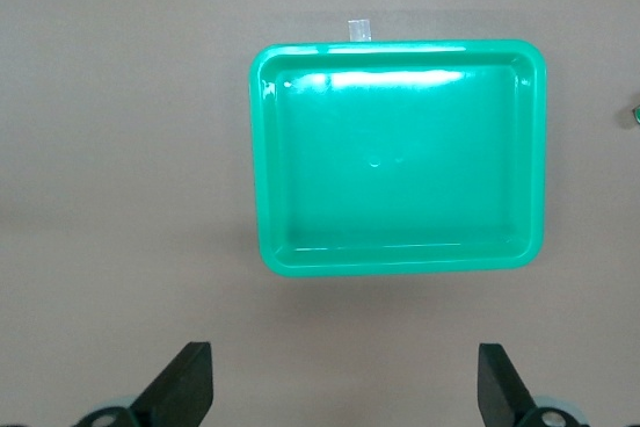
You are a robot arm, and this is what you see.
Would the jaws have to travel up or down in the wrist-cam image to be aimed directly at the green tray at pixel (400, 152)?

Up

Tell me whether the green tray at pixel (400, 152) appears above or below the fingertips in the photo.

Above

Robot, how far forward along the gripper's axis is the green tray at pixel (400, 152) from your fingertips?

381 mm

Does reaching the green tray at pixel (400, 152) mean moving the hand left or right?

Right

